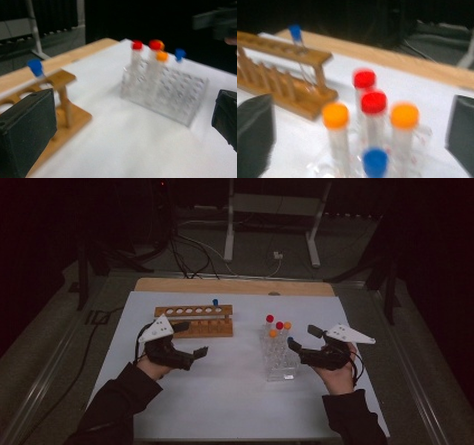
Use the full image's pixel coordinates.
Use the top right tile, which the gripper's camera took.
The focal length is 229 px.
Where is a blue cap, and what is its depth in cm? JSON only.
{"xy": [374, 162], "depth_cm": 14.3}
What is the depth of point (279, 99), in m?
0.377
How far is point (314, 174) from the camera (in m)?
0.197
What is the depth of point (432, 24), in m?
2.132
